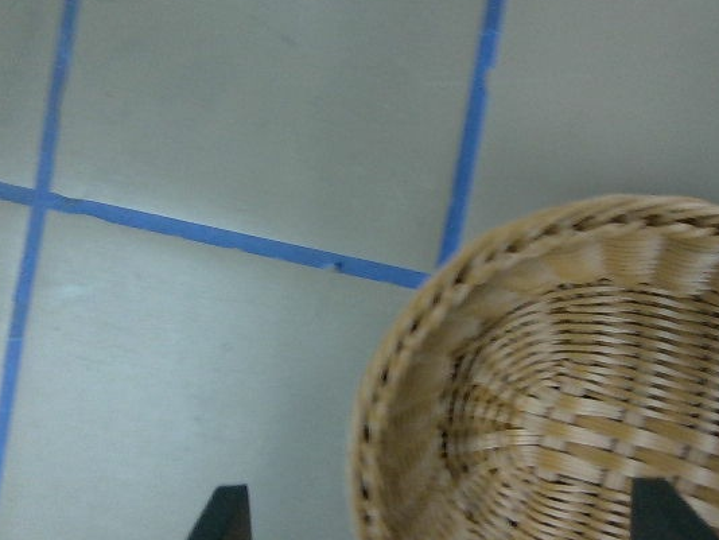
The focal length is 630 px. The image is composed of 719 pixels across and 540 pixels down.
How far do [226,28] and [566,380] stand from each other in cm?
26.2

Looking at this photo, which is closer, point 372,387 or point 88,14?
point 372,387

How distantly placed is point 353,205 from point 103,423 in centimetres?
19.3

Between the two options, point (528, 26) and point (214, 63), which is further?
point (214, 63)

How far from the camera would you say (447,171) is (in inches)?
13.01

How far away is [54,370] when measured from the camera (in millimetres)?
374

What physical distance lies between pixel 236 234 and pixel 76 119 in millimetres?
117

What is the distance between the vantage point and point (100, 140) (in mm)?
365

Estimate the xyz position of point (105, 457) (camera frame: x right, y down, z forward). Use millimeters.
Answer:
(-147, 108, 370)

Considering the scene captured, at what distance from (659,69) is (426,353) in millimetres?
188

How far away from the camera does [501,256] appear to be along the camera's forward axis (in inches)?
10.14

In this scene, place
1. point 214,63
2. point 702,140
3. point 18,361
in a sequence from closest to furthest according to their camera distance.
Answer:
1. point 702,140
2. point 214,63
3. point 18,361

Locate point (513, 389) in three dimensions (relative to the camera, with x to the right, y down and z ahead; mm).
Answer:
(78, 61, 314)

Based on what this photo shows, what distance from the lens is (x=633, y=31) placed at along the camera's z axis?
0.31 metres

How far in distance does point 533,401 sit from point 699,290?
0.314 feet

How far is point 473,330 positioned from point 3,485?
0.29 m

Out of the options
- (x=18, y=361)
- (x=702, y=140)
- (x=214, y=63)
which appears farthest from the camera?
(x=18, y=361)

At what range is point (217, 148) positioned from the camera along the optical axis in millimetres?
353

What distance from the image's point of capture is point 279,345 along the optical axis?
0.35 metres

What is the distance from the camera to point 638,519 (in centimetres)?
13.9

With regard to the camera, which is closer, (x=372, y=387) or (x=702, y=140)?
(x=372, y=387)

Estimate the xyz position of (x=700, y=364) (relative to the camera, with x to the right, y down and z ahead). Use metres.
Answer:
(0.167, 0.046, 0.299)

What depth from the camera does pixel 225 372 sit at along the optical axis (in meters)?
0.35
